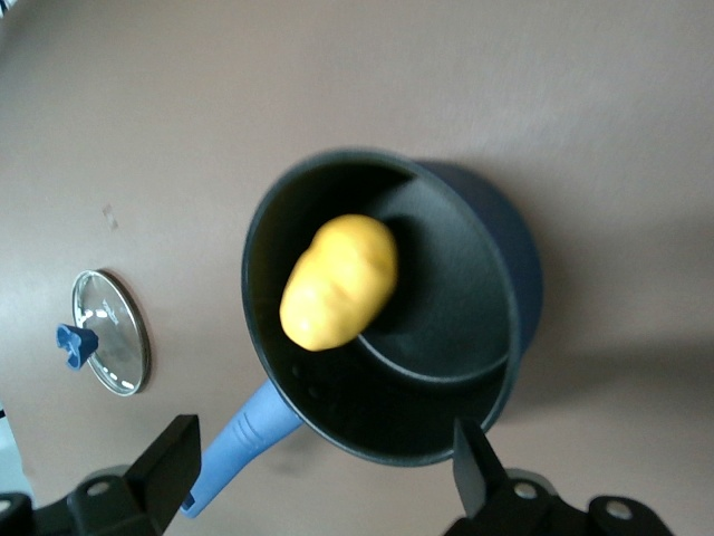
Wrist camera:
Depth estimate for the potato near (337,283), please. I need it in centimeters. -> 25.8
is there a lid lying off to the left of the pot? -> Yes, there is
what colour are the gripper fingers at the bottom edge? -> Black
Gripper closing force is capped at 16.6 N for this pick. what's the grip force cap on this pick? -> The closing force is capped at 16.6 N.
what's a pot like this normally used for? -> Cooking food
